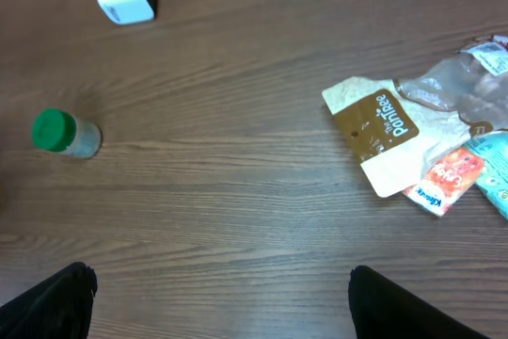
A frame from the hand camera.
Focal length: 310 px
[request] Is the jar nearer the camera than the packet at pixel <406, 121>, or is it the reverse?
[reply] The packet is nearer the lens.
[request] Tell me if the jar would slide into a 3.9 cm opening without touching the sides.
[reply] Nope
